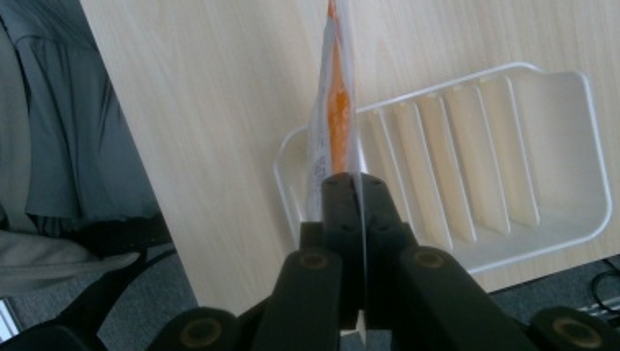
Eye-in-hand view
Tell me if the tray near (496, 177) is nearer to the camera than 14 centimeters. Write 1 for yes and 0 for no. 0
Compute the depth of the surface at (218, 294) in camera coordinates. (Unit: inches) It's roughly 14.5 inches from the lens.
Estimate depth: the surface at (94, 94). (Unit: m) 0.411 meters.
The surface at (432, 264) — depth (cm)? Depth: 7.0 centimeters.
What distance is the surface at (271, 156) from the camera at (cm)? Close to 34.5 centimeters.
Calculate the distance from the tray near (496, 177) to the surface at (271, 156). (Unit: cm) That's roughly 20.7 centimeters.
